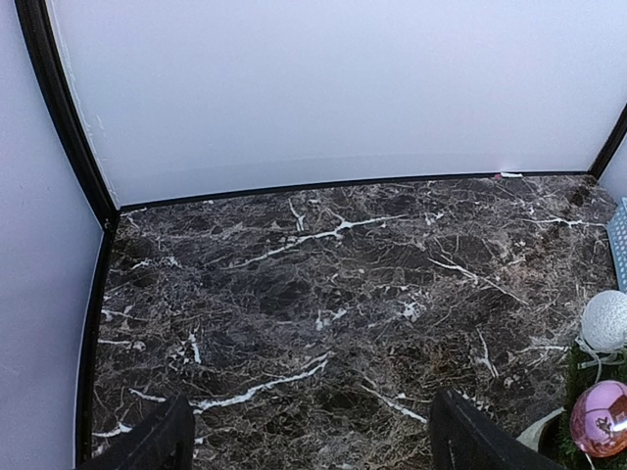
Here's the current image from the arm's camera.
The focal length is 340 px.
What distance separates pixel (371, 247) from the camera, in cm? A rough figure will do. I'd say 47 centimetres.
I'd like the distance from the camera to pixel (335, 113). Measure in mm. It's about 489 millimetres away.
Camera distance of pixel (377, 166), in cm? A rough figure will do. About 59 centimetres from the camera.
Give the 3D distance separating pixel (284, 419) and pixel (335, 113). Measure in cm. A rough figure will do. I'd say 42 centimetres.
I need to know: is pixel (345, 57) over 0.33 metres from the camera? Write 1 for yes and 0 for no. 1
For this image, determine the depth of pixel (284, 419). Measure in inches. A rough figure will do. I'd estimate 12 inches.
